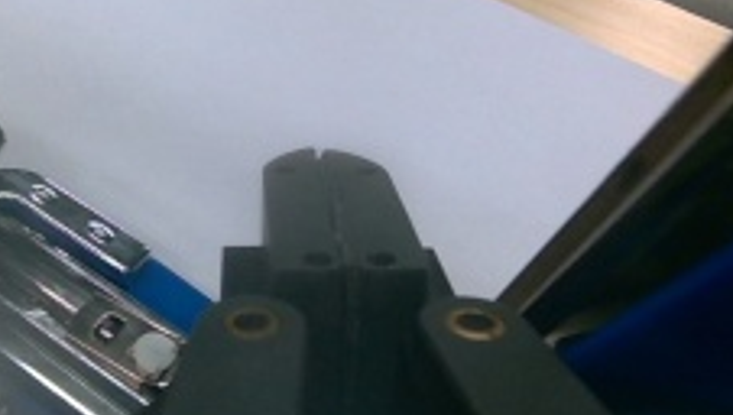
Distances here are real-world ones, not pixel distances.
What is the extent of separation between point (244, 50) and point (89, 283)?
0.118 metres

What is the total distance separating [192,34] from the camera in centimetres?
23.1

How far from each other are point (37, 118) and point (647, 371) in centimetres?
17.2

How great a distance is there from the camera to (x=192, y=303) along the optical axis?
0.152m

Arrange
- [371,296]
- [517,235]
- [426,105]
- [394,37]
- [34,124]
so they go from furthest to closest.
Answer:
1. [394,37]
2. [426,105]
3. [517,235]
4. [34,124]
5. [371,296]

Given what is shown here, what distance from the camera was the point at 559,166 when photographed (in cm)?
23.3

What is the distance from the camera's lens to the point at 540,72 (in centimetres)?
26.5

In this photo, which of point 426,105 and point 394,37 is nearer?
point 426,105

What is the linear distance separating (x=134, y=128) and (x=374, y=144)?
0.073 m

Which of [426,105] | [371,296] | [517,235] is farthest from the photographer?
[426,105]

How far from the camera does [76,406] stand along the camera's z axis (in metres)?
0.125

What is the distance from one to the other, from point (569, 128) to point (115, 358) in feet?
0.571

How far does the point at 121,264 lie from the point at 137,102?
0.241 feet

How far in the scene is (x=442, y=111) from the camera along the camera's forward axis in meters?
0.237

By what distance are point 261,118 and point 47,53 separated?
7.1cm

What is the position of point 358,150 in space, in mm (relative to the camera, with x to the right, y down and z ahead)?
(-3, -17, 216)

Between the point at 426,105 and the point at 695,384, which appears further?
the point at 426,105

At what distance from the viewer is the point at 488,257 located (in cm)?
20.2

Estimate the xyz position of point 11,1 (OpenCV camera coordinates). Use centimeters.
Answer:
(-12.0, -7.0, 22.0)

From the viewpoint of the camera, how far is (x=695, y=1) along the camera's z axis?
4.554ft

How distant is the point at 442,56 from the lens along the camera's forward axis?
257mm

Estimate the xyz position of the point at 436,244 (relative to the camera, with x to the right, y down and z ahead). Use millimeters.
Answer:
(18, 10, 199)

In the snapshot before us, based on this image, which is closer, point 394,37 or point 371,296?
point 371,296
